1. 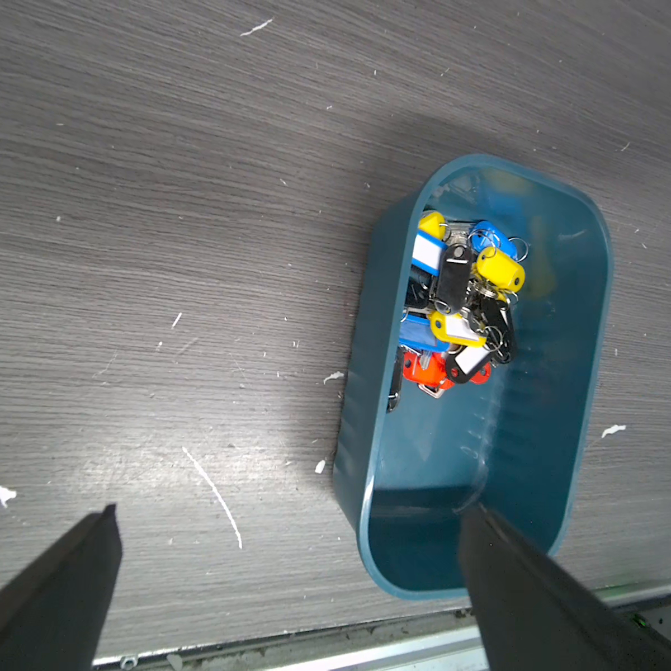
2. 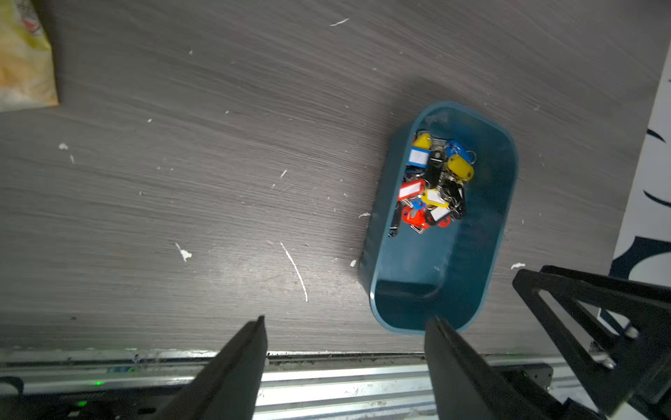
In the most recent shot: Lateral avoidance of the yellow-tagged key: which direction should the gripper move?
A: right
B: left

B

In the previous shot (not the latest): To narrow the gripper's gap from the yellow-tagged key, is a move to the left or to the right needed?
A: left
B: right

B

